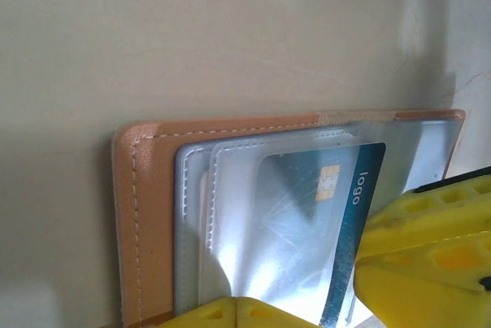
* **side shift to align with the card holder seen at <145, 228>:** Left 0.8 inches.
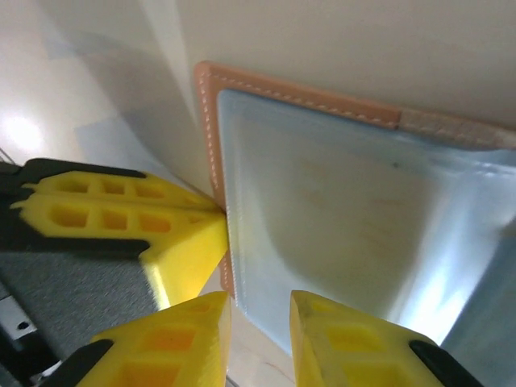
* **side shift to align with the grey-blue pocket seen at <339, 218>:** Right 0.7 inches.
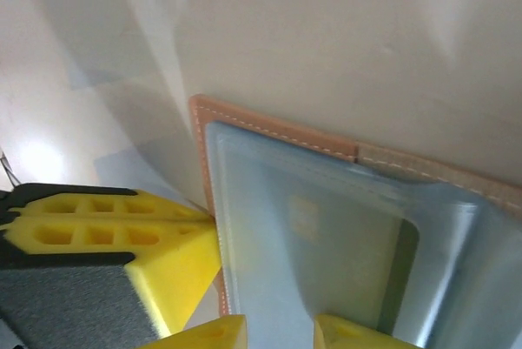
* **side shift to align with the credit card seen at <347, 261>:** Right 0.6 inches.
